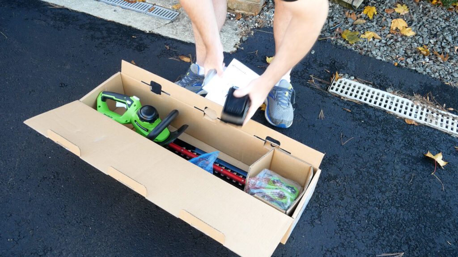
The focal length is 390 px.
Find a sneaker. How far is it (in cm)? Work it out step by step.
Pixel: (280, 105)
Opposite edges: (278, 127), (282, 79)
Apparent size = sqrt((282 - 278)**2 + (127 - 79)**2) = 48 px
True size ~ 22.1 cm
Depth = focal length * true size / apparent size = 390 * 22.1 / 48 = 179.6 cm
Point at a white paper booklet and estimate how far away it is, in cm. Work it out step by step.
Pixel: (228, 81)
Opposite edges: (205, 97), (248, 68)
Apparent size = sqrt((248 - 205)**2 + (97 - 68)**2) = 52 px
True size ~ 22.3 cm
Depth = focal length * true size / apparent size = 390 * 22.3 / 52 = 167.2 cm
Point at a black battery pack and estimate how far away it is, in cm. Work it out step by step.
Pixel: (235, 108)
Opposite edges: (232, 123), (237, 88)
Apparent size = sqrt((237 - 232)**2 + (123 - 88)**2) = 35 px
True size ~ 12.3 cm
Depth = focal length * true size / apparent size = 390 * 12.3 / 35 = 137.1 cm
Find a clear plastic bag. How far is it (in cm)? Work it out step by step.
Pixel: (273, 188)
Opposite edges: (248, 180), (298, 196)
Apparent size = sqrt((298 - 248)**2 + (196 - 180)**2) = 52 px
True size ~ 19.0 cm
Depth = focal length * true size / apparent size = 390 * 19.0 / 52 = 142.5 cm
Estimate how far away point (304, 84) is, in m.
2.01
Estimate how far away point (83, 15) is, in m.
2.34
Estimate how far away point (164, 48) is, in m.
2.15
